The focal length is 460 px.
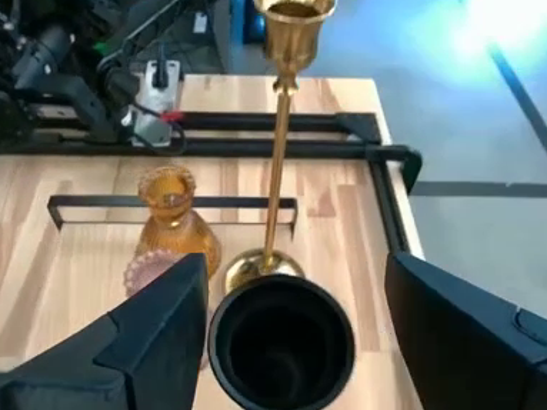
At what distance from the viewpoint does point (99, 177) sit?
61.9 cm

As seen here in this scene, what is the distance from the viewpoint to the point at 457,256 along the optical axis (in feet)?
5.37

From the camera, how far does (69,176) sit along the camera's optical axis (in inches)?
24.29

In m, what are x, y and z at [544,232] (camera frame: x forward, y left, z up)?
(1.731, -1.005, -0.100)

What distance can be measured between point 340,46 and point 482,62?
740 mm

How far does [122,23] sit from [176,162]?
0.19 meters

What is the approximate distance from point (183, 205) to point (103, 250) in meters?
0.11

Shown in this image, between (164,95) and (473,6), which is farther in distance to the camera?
(473,6)

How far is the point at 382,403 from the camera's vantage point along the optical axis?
46.2 cm

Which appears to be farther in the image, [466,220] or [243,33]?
[243,33]

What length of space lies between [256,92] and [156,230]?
0.46 m

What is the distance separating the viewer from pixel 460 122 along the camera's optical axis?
6.911 ft

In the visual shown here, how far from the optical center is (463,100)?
2.21 meters

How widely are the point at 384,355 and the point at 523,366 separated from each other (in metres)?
0.46

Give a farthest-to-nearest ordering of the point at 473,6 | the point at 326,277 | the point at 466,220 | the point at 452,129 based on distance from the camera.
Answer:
the point at 473,6, the point at 452,129, the point at 466,220, the point at 326,277

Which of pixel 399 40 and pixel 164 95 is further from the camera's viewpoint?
pixel 399 40

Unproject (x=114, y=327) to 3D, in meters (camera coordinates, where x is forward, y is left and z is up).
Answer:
(0.069, 0.024, -0.018)

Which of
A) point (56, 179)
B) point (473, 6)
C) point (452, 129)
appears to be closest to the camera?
point (56, 179)

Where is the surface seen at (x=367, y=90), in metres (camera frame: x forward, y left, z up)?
(0.769, -0.156, 0.190)

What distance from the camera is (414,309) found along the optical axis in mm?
91

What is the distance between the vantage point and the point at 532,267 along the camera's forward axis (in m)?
1.62

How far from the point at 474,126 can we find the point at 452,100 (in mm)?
191

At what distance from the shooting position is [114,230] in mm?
393
